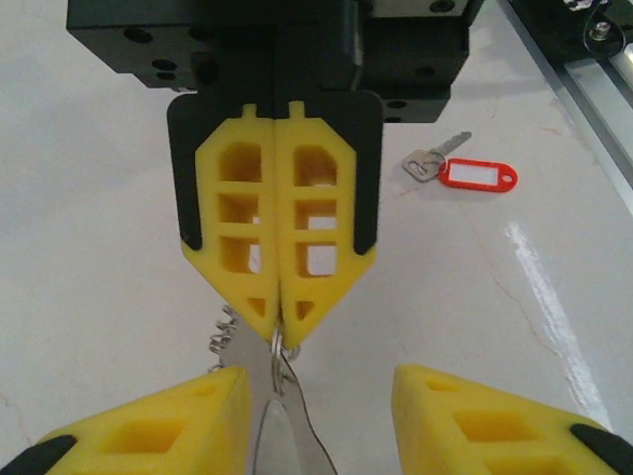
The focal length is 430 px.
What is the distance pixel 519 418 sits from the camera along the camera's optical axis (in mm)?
69

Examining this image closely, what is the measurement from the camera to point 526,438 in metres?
0.07

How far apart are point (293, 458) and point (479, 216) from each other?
0.569 ft

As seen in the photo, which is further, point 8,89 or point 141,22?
point 8,89

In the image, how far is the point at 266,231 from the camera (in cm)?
10.7

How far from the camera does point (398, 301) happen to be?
0.24 meters

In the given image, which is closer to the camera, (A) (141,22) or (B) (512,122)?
(A) (141,22)

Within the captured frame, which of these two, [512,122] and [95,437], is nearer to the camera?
[95,437]

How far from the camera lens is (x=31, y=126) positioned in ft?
1.25

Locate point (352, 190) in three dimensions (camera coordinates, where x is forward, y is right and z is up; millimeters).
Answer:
(102, 9, 11)

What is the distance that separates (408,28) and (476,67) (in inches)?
9.36

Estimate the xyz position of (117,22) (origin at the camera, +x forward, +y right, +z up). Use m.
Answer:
(0.098, -0.047, 0.051)

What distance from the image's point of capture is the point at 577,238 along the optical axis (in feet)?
0.80

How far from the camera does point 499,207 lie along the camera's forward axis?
262 millimetres

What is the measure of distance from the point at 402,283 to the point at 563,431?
0.19 metres

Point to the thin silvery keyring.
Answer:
(276, 364)

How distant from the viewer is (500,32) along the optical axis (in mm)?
333

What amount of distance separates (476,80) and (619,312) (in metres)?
0.19
